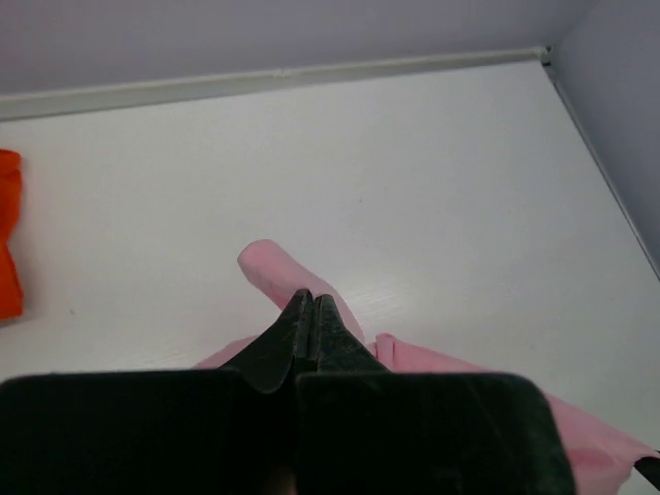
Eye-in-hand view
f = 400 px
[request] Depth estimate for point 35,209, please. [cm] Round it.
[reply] 44cm.
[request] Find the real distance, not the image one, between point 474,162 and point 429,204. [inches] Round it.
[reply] 5in.
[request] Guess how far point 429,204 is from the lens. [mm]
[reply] 578mm.
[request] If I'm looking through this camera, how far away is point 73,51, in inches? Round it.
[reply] 17in.
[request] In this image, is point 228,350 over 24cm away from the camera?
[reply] Yes.
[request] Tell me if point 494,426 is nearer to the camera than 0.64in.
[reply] No.
